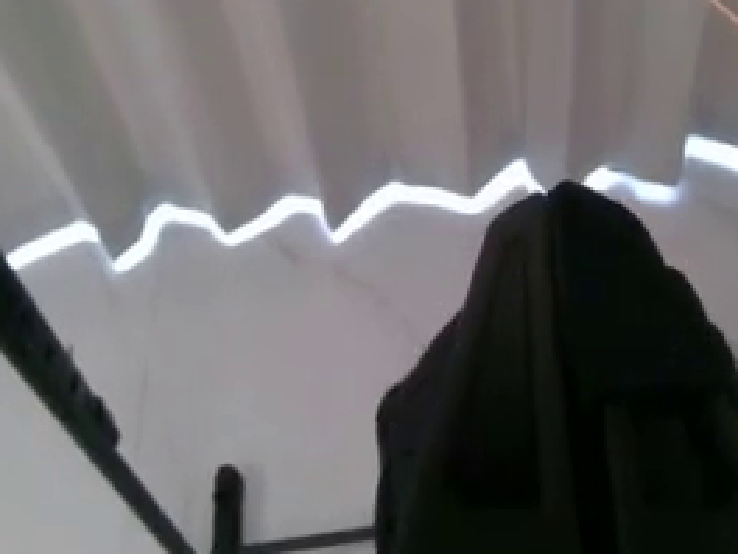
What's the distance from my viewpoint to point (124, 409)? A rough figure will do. ~146 cm
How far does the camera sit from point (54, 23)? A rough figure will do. ~124 cm
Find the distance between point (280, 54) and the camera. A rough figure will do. ~130 cm
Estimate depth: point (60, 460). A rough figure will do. ~142 cm
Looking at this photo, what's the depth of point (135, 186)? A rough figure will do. ~155 cm
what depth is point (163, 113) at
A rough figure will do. ~142 cm
